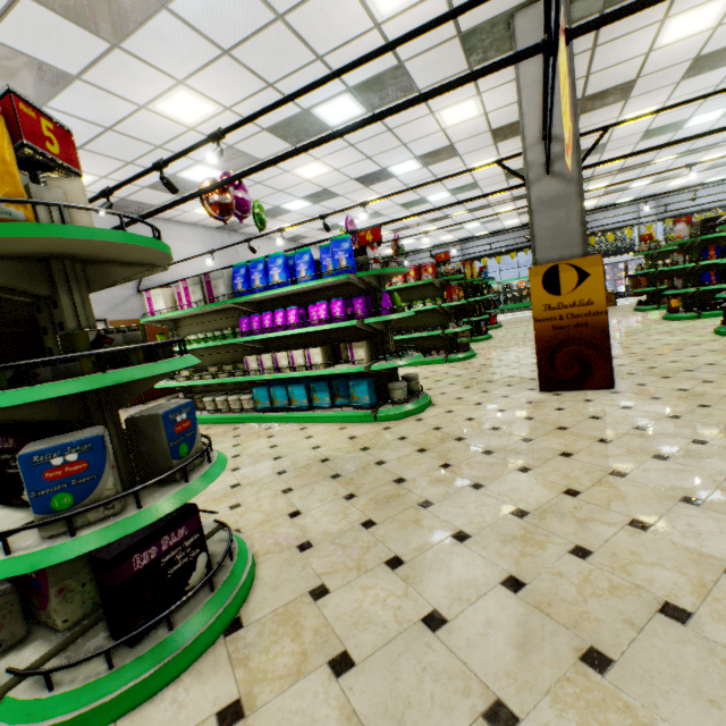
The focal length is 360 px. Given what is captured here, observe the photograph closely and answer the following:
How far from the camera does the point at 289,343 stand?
5.82m

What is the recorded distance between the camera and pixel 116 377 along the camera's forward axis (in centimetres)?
150

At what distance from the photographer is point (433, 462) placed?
3275 millimetres

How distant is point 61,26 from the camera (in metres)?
3.97

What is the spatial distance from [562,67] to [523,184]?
11.5 ft

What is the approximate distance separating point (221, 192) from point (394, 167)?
18.7 ft

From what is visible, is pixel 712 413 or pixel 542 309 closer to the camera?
pixel 712 413

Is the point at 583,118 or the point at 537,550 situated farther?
the point at 583,118

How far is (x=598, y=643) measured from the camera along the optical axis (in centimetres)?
142

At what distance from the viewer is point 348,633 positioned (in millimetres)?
1650

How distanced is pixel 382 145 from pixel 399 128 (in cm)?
72

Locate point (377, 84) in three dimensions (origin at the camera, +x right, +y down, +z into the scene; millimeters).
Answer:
(229, -4507, 5875)

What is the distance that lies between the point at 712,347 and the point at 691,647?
20.9ft

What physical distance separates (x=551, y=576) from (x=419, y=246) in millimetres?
23007

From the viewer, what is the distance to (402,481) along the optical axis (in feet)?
9.87

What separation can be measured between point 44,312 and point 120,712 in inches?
68.1

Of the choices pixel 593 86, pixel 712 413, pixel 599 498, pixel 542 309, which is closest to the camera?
pixel 599 498

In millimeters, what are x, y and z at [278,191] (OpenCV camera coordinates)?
(-2279, -4635, 9789)

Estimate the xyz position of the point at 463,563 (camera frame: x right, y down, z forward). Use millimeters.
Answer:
(546, 1088, 1973)

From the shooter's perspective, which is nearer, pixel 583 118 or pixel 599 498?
pixel 599 498

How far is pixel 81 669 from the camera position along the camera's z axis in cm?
151

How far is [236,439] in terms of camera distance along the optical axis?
4969 mm

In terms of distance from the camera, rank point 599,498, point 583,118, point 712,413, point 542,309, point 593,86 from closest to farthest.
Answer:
point 599,498, point 712,413, point 542,309, point 593,86, point 583,118
